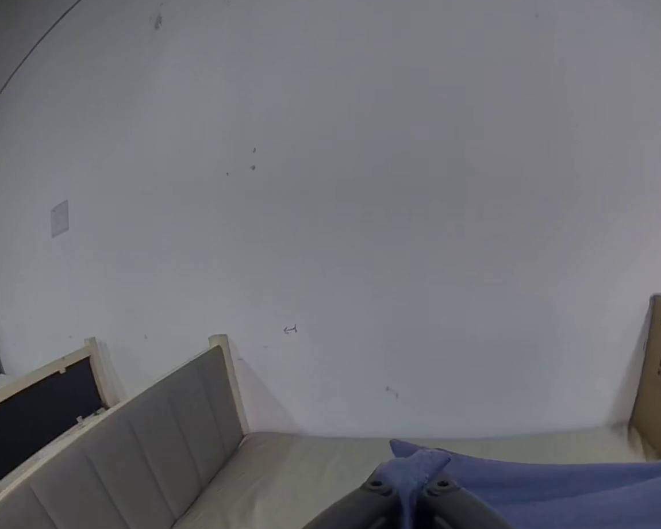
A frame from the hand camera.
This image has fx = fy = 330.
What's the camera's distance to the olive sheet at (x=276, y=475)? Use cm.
About 87.8 cm from the camera.
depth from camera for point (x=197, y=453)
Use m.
Around 0.862 m.
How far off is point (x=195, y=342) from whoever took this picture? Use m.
Roughly 1.230 m.
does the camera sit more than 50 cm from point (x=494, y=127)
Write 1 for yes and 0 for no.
1
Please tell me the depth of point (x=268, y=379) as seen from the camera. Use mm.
That's 1146 mm.
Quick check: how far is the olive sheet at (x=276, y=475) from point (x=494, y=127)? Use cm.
About 126.2 cm, straight-line.
